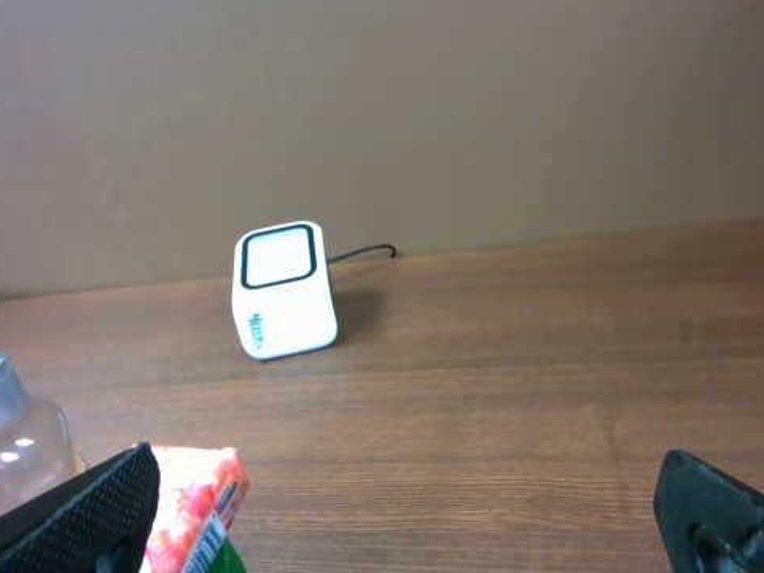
Which half of the photo could you skip when looking for the bottle at (7, 454), right or left?
Right.
Which side border of the image, left or right, has more space between it and the bottle at (7, 454)?
Right.
